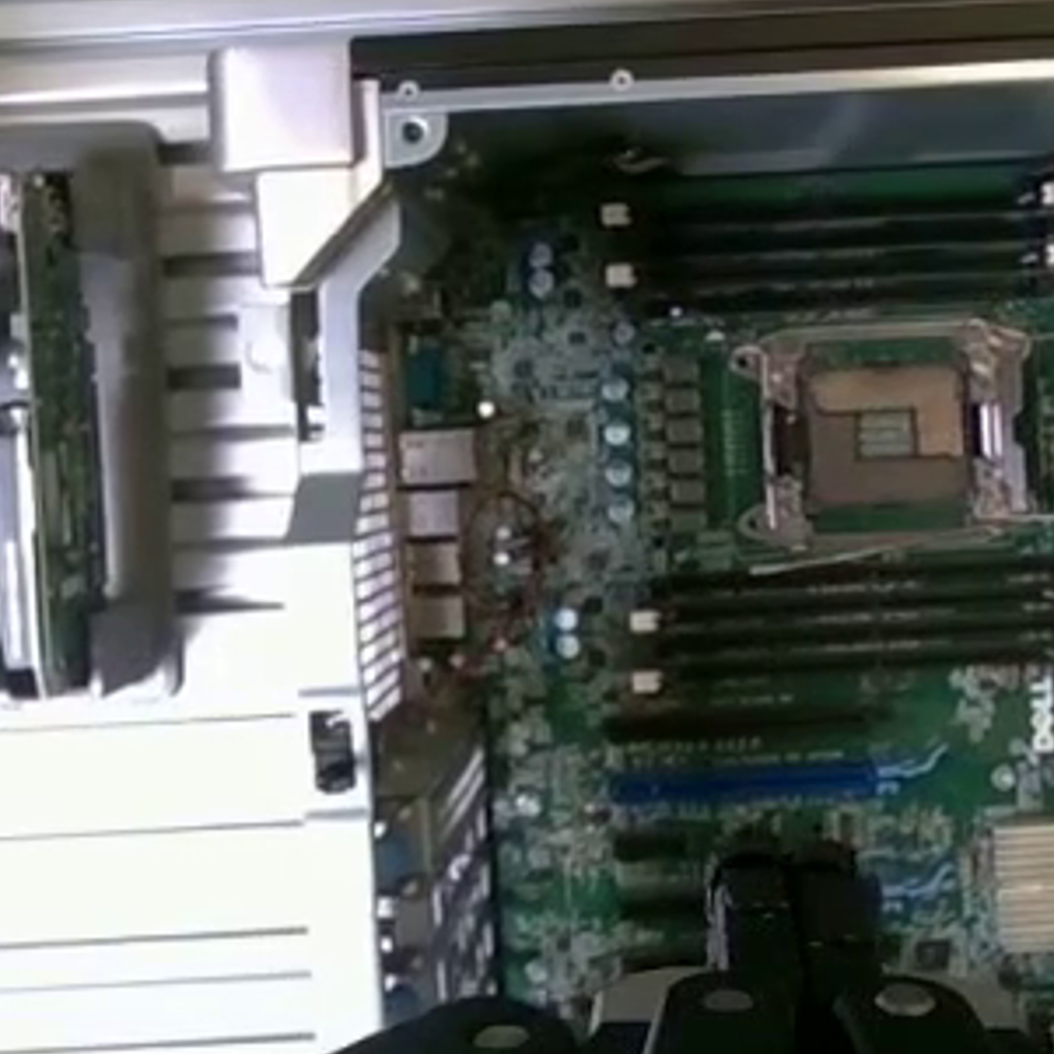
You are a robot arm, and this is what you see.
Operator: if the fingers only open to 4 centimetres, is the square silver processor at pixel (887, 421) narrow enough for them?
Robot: no
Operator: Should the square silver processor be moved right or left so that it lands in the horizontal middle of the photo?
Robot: left
